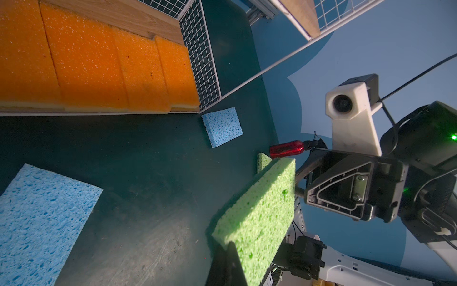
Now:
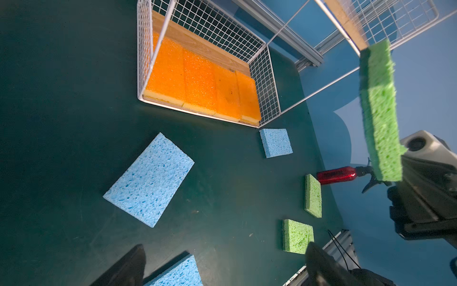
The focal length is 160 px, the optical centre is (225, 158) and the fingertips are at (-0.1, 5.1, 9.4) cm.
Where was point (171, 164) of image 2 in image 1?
[59, 207]
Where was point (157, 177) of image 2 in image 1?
[35, 234]
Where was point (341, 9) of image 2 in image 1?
out of view
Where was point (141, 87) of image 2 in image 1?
out of view
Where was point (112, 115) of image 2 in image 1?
out of view
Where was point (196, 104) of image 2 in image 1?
[87, 104]
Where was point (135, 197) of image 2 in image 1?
out of view
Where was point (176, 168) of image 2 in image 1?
[71, 208]
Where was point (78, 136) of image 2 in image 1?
out of view
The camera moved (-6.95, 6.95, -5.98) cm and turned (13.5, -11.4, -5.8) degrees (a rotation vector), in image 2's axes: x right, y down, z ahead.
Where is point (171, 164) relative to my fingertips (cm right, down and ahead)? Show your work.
In image 1: (59, 207)
Lens distortion: small
With the camera's turn undone = (59, 207) rotated by (-13.5, 11.4, 5.8) degrees = (99, 225)
Disparity in x = 99 - 171 = -72 px
Pixels from centre = 99 - 225 = -126 px
Depth = (focal length * move right - pixels from centre * move ahead) / disparity = (160 * (-6.95) - (-126) * (-5.98)) / (-72) = (-1112 - 753.48) / (-72) = -1865.48 / (-72) = 25.9 cm
Right of the camera: about -8.7 cm
Down from the camera: about 0.8 cm
Offset = (right, down, depth) - fingertips = (-8.7, 0.8, 25.9) - (-0.1, 5.1, 9.4) = (-8.6, -4.3, 16.5) cm
Is that point where the fingertips would close? no
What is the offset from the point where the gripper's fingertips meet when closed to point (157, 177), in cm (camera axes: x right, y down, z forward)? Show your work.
In image 1: (35, 234)
Lens distortion: small
With the camera's turn undone = (35, 234) rotated by (-13.5, 11.4, 5.8) degrees = (74, 247)
Disparity in x = 74 - 157 = -83 px
Pixels from centre = 74 - 225 = -151 px
Depth = (focal length * move right - pixels from centre * move ahead) / disparity = (160 * (-6.95) - (-151) * (-5.98)) / (-83) = (-1112 - 902.98) / (-83) = -2014.98 / (-83) = 24.3 cm
Right of the camera: about -10.2 cm
Down from the camera: about 2.6 cm
Offset = (right, down, depth) - fingertips = (-10.2, 2.6, 24.3) - (-0.1, 5.1, 9.4) = (-10.1, -2.5, 14.9) cm
Is that point where the fingertips would close? no
